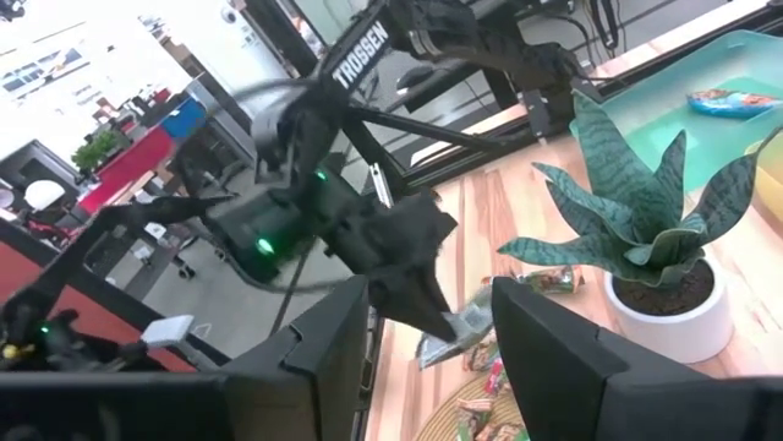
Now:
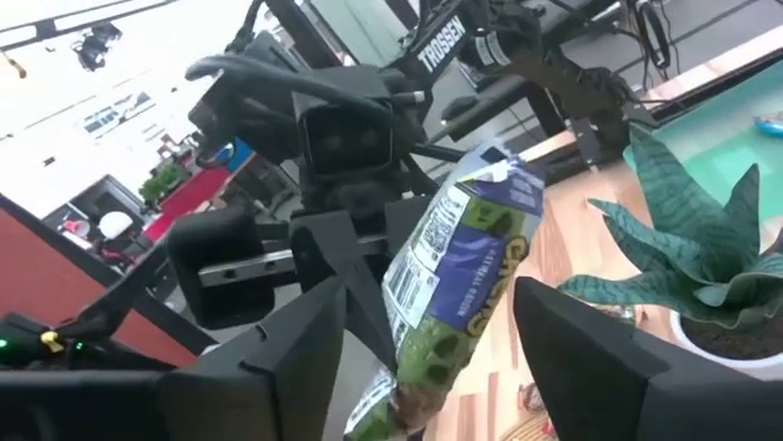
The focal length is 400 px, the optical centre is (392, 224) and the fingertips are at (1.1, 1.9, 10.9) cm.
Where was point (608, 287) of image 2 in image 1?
[548, 249]
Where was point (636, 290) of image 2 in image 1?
[573, 252]
